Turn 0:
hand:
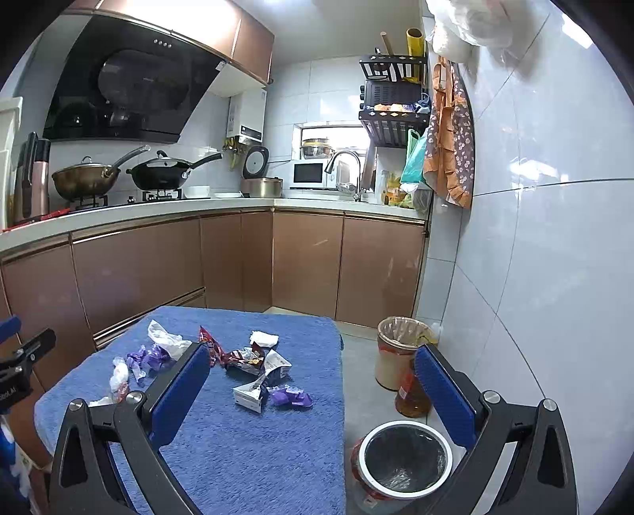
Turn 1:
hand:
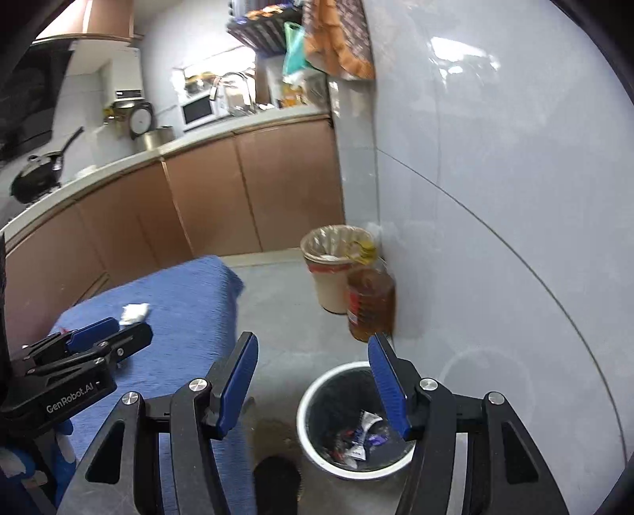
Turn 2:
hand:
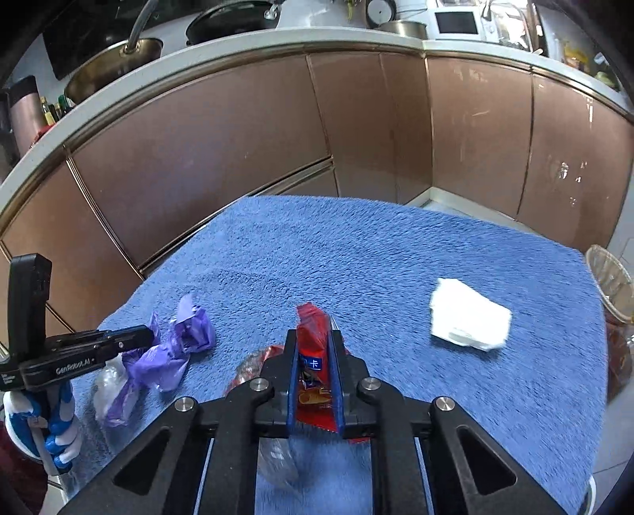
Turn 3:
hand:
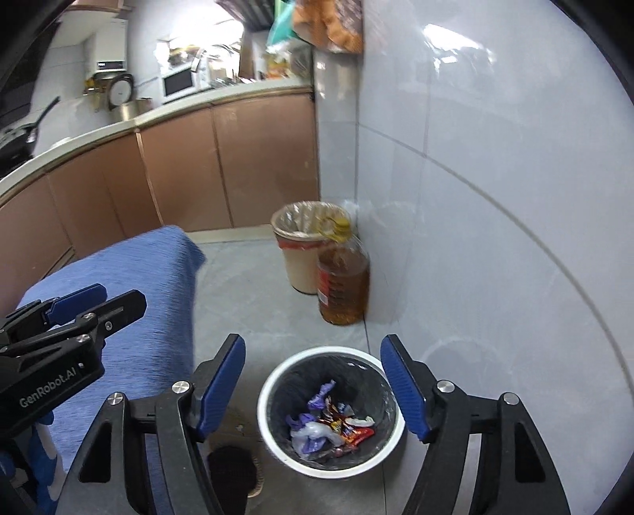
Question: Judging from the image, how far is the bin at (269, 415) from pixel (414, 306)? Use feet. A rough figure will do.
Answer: 1 ft.

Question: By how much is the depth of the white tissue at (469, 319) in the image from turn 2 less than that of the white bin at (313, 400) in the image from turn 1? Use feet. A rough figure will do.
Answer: 1 ft.

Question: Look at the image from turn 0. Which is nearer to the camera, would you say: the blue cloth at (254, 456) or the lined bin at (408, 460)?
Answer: The blue cloth.

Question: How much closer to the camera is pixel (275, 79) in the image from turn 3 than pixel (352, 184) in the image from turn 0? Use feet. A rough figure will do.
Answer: 3 ft.

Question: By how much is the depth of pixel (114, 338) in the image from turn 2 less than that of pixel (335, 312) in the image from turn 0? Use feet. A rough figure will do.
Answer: 4 ft.

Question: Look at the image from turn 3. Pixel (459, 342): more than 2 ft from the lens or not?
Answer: No.

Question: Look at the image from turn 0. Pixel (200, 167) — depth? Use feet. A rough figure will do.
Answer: 5 ft.

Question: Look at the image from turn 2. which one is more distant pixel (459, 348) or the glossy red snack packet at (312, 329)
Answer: Pixel (459, 348).

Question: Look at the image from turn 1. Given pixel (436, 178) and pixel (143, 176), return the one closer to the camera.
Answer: Pixel (436, 178).

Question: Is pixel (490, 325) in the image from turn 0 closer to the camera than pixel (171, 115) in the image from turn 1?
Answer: Yes.

